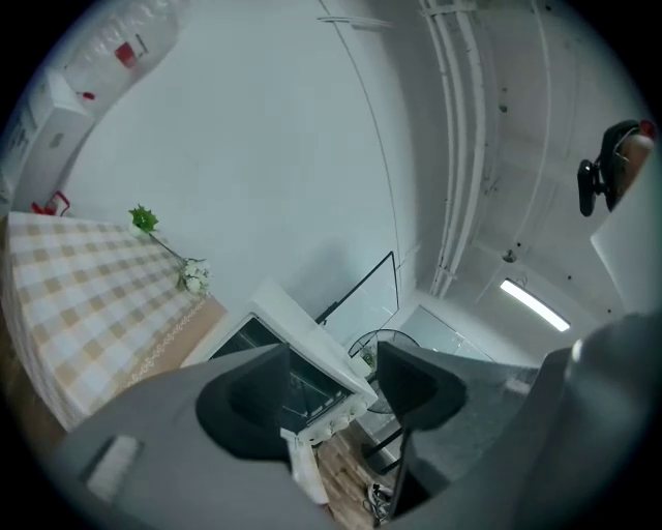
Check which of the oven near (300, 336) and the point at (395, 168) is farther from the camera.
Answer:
point at (395, 168)
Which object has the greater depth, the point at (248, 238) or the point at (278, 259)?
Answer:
point at (278, 259)
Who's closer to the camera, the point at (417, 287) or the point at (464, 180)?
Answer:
point at (464, 180)
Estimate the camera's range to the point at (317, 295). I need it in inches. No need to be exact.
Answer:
51
